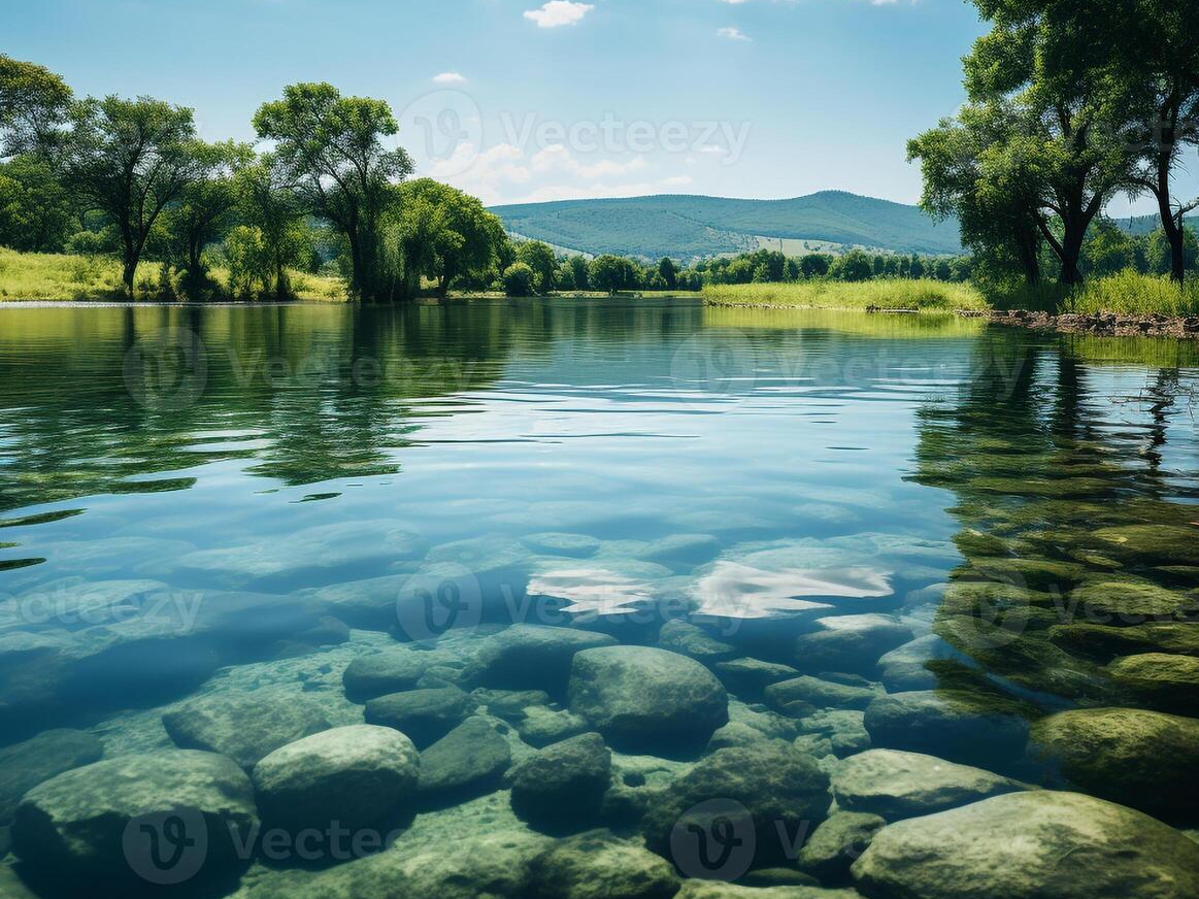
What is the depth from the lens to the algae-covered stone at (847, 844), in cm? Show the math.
Opposite edges: (867, 812), (819, 880)
Physical size across the line of sight ≈ 29.6 cm
Size in the image = √((867 - 819)² + (880 - 812)²) = 83 px
Focal length ≈ 840 px
Distance from the camera = focal length × physical size / size in the image = 840 × 29.6 / 83 = 299.6 cm
